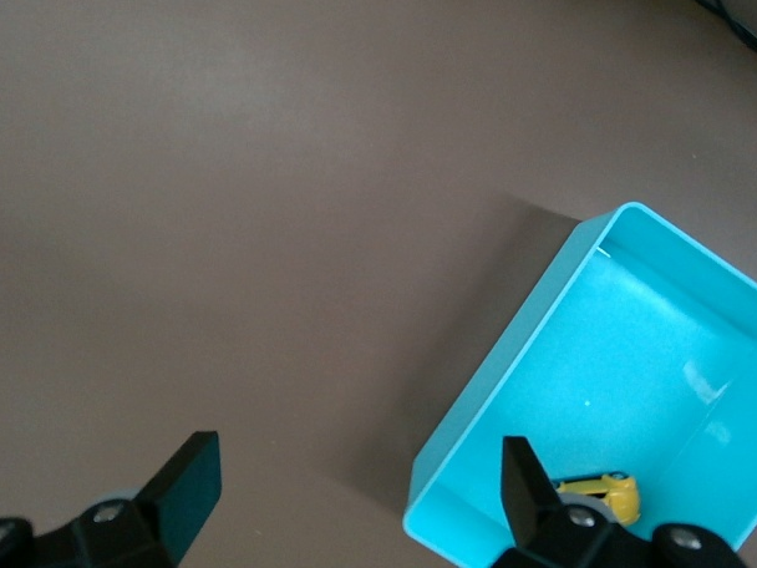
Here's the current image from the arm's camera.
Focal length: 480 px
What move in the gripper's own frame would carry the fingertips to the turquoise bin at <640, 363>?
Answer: 25.9cm right / 6.9cm down / 30.8cm forward
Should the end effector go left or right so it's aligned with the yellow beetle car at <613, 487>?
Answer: right
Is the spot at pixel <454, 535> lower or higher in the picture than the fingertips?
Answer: lower
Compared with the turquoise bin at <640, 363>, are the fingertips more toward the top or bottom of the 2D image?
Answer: bottom
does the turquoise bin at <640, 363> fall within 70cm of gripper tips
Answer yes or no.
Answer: yes
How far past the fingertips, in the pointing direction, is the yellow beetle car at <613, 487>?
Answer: 27.5cm
